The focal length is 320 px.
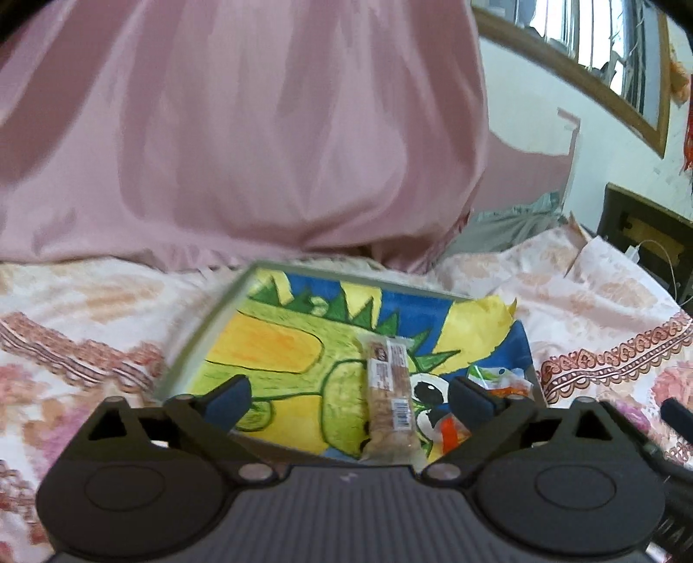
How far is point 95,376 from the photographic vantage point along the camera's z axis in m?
0.234

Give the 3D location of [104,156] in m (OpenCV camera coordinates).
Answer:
(-0.420, -0.245, 0.386)

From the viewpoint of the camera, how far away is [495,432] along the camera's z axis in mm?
74

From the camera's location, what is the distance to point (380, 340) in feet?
1.058

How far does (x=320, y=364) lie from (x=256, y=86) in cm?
40.7

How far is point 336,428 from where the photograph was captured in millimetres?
264

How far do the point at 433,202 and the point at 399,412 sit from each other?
33.5cm

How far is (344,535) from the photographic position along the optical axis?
0.141 feet

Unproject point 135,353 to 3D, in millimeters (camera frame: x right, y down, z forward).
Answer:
(-199, 49, 246)

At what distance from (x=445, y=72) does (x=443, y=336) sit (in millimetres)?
374

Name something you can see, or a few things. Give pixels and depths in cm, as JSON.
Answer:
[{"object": "long brown-and-white wrapped snack bar", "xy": [388, 392], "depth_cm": 26.6}, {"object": "shallow grey-rimmed tray", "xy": [203, 333], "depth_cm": 30.3}, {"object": "large pink cloth", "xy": [243, 131], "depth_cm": 42.3}]

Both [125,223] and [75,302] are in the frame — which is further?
[125,223]

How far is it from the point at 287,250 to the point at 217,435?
20.37 inches

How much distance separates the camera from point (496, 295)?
0.396m

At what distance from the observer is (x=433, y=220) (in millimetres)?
478

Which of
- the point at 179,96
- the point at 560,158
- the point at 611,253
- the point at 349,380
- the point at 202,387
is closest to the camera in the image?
the point at 202,387

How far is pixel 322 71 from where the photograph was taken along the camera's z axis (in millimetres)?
402

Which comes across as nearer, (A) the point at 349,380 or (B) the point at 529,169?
(A) the point at 349,380
